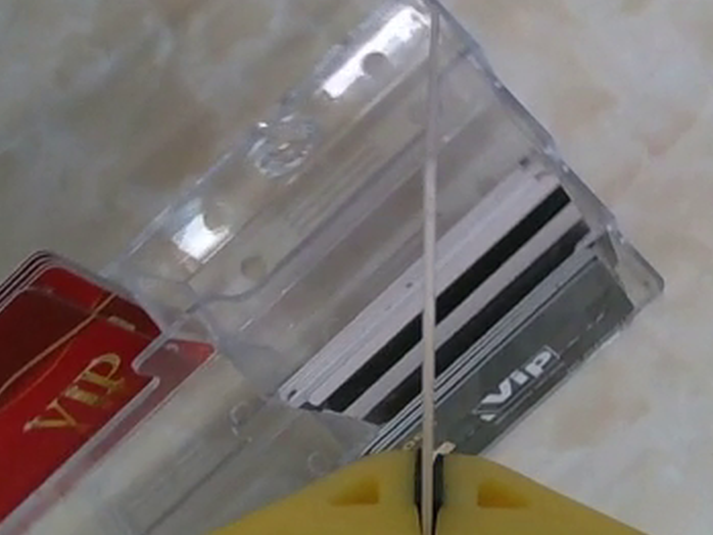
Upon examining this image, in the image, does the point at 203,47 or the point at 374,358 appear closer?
the point at 374,358

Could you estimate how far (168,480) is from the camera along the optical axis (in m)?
0.299

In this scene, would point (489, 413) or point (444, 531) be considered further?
point (489, 413)

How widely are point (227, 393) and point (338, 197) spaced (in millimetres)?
114

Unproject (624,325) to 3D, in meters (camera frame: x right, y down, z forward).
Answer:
(0.088, 0.019, 0.259)

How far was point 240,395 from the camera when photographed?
11.56 inches

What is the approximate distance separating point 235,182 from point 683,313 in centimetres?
15.0

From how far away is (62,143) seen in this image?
31.4cm

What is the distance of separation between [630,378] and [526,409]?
0.036m

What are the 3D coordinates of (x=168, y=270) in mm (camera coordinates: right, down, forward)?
(-48, 1, 213)

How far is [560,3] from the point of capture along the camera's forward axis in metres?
0.268

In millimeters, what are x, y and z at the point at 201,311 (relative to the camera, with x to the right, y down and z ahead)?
(-39, 11, 211)

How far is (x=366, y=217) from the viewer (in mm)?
211

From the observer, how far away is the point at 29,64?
1.044 ft

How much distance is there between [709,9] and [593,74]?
45mm

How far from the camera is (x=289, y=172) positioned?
213mm

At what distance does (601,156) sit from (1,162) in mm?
227

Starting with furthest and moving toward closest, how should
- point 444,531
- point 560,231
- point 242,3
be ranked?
point 242,3 → point 560,231 → point 444,531

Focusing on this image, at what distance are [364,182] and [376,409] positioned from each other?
0.062 m

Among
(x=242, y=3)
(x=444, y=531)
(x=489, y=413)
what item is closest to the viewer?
(x=444, y=531)

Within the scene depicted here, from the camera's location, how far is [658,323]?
25.9 cm

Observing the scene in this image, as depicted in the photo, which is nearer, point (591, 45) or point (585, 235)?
point (585, 235)

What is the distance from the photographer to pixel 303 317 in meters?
0.219
